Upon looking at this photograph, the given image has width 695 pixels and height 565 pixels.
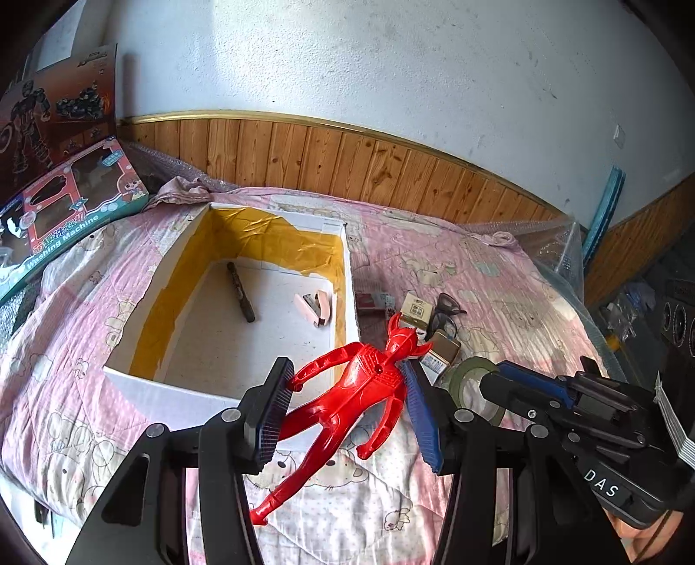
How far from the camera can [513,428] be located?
1.059 ft

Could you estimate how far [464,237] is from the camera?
0.812m

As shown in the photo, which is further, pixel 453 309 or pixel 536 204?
pixel 536 204

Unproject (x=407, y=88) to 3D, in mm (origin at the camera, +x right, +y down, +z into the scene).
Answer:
(157, -537, 530)

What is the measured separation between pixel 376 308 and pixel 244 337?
0.700ft

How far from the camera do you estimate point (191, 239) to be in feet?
1.079

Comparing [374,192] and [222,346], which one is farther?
[374,192]

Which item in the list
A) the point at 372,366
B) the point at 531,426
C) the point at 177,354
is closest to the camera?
the point at 531,426

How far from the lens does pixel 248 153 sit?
61.8 cm

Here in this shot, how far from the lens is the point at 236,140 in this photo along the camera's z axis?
23.09 inches

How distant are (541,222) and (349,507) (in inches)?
42.31

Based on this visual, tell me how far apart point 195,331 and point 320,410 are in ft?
1.010

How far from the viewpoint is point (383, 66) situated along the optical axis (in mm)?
487

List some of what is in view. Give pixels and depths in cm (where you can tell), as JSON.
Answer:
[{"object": "box", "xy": [343, 278]}, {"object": "marker", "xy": [240, 292], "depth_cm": 39.3}, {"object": "stapler", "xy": [313, 307], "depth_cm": 39.8}]

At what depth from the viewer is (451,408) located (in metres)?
0.081

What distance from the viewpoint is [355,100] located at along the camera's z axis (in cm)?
55.3

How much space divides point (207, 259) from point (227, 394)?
0.238 metres

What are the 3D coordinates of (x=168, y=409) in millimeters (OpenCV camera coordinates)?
(-161, 103, 185)
